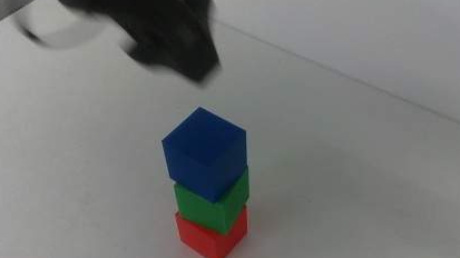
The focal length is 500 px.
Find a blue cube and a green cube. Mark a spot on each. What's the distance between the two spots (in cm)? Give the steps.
Blue cube: pixel (205, 144), depth ≈ 40.4 cm
Green cube: pixel (214, 215), depth ≈ 44.6 cm
Difference in the image plane ≈ 6.1 cm
Depth difference = 44.6 - 40.4 = 4.2 cm
Straight-line distance = sqrt(difference in the image plane^2 + depth difference^2) = sqrt(6.1^2 + 4.2^2) = 7.4 cm
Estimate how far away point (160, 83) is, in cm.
67.5
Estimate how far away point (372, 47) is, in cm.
64.2
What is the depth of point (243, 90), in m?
0.672
